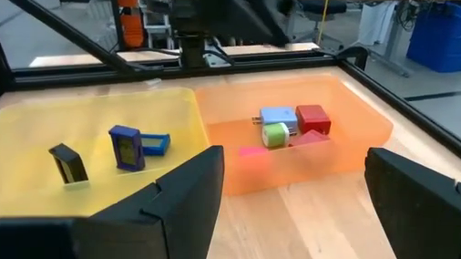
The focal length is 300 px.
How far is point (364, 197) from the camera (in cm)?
38.0
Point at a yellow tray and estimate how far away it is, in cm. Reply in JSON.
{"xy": [26, 123], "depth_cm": 41.2}
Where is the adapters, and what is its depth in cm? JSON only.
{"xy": [292, 123], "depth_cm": 47.9}
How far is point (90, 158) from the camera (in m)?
0.412
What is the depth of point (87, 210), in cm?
31.0
